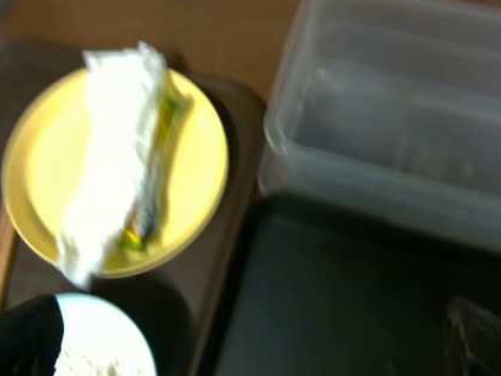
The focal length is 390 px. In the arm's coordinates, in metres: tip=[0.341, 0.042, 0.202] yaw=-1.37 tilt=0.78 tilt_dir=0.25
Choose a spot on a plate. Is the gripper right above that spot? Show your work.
Plate: pixel (45, 152)
Going straight down, the gripper lands at: (261, 327)
Gap right in the picture ≈ -0.190 m
Gap up in the picture ≈ 0.145 m
Picture right, in the arm's axes = (cos(yaw), sin(yaw)) = (cos(-1.37), sin(-1.37)) = (0.199, -0.980)
Picture up, in the arm's axes = (-sin(yaw), cos(yaw)) = (0.980, 0.199)
Move = gap right · picture right + gap up · picture up = -0.190 · (0.199, -0.980) + 0.145 · (0.980, 0.199) = (0.104, 0.215) m
Target = tip + move = (0.341, 0.042) + (0.104, 0.215) = (0.445, 0.257) m
Distance to move = √(0.104² + 0.215²) = 0.239 m
Lined up (within 0.02 m)? 0.239 ≥ 0.02, so no
